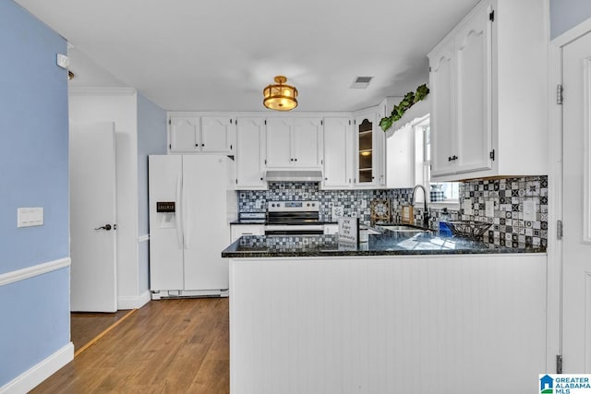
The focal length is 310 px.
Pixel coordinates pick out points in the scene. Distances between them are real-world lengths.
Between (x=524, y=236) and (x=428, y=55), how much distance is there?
1.55 m

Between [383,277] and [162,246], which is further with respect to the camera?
[162,246]

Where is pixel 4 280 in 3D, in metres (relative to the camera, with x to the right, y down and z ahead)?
(-1.67, 0.48, 1.78)

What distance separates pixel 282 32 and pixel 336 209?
2.85 m

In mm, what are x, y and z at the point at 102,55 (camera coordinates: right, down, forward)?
(-1590, -1166, 2570)

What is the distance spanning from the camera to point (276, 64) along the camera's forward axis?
9.00 ft

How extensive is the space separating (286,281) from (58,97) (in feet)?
6.91

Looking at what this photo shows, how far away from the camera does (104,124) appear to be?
10.2 ft

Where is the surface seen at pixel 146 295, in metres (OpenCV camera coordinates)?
(-1.72, 1.14, 3.59)

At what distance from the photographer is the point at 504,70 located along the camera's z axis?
1.73 m

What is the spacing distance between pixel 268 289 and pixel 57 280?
5.36 feet

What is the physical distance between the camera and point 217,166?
3.69 m

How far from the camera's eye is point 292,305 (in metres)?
1.72

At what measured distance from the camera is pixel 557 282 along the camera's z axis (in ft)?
5.60

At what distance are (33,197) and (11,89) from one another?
2.16 ft

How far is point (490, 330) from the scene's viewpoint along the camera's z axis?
175 cm

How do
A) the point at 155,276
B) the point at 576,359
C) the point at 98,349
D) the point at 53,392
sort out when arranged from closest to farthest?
the point at 576,359, the point at 53,392, the point at 98,349, the point at 155,276

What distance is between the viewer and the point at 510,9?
173 cm

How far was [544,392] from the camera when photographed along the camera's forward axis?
5.38 ft

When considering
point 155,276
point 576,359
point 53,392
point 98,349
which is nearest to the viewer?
point 576,359

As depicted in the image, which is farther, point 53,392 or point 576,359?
point 53,392

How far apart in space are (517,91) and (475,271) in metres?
1.03
